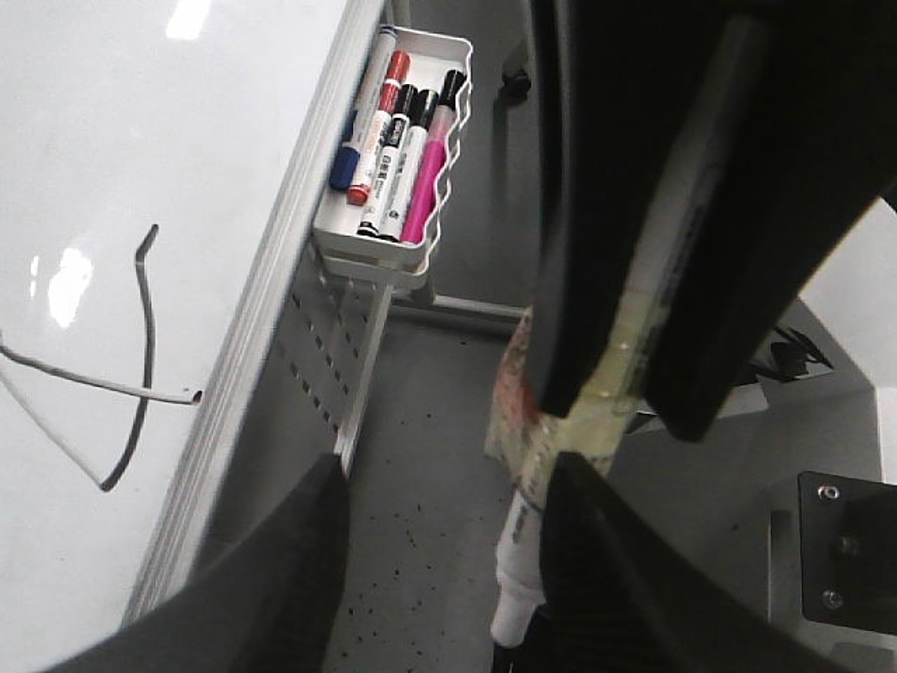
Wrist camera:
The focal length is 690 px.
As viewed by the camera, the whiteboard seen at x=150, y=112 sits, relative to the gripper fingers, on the left.
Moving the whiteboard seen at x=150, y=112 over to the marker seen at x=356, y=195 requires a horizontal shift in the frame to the right.
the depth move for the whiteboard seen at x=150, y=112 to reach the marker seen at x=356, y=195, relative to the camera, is farther
